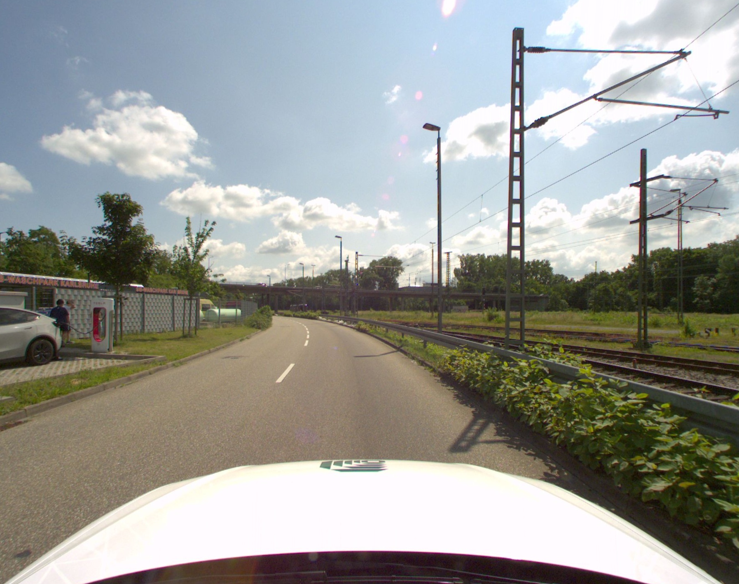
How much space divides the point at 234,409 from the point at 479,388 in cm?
393

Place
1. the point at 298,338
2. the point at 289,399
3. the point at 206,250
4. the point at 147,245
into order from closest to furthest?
the point at 289,399 → the point at 147,245 → the point at 206,250 → the point at 298,338

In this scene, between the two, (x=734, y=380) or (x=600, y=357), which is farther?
(x=600, y=357)

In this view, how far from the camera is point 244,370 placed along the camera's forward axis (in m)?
10.2

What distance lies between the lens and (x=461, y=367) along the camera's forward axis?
285 inches

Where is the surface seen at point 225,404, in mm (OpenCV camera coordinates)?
(-2413, 1849, 6459)

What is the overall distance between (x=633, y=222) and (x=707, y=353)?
6193 mm

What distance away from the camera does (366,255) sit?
134 ft

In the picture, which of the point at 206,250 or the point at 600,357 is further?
the point at 206,250

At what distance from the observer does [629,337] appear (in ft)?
77.3

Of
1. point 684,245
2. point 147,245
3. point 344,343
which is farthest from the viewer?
point 684,245

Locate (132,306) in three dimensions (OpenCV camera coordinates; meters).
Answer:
(-11.84, 0.75, 19.25)

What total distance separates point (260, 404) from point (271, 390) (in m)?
1.07

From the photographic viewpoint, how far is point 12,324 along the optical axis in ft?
31.8

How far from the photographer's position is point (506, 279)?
28.7 feet

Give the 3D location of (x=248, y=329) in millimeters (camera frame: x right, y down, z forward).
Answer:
(-8491, 2621, 27299)

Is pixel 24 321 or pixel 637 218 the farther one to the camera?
pixel 637 218

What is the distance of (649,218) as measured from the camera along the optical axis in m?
18.1

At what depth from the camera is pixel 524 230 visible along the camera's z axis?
8.83 m

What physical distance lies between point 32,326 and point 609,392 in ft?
42.5

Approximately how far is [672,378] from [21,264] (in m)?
71.4

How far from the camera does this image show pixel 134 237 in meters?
13.5

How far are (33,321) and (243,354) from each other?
238 inches
